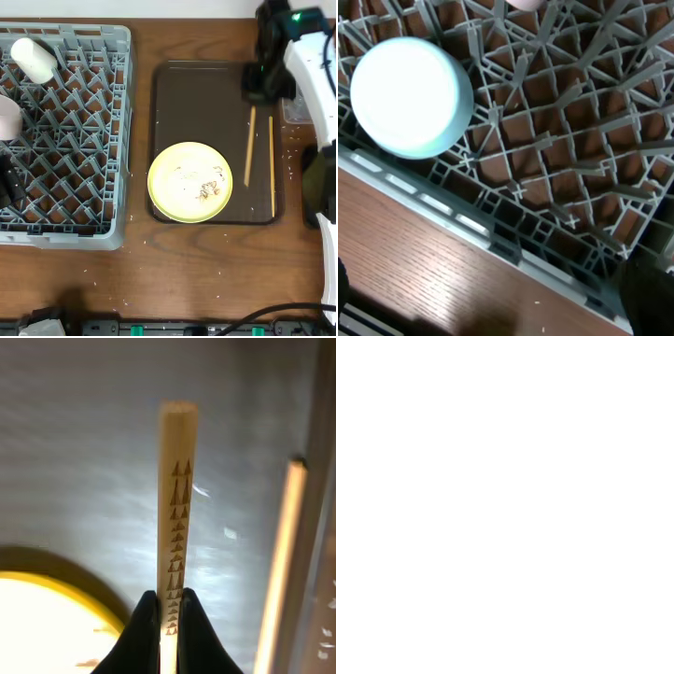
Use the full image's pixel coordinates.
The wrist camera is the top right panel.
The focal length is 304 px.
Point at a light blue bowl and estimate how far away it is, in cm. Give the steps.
Position in the image: (413, 96)
Endpoints: (366, 52), (456, 142)
Apparent size = sqrt((456 - 366)^2 + (142 - 52)^2) = 127 px
True size ≈ 11.3 cm
Distance = focal length * true size / apparent size = 304 * 11.3 / 127 = 27.0 cm
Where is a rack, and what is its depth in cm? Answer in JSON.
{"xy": [571, 187], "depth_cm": 34.9}
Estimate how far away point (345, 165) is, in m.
0.262
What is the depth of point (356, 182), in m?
0.363
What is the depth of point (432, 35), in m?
0.345
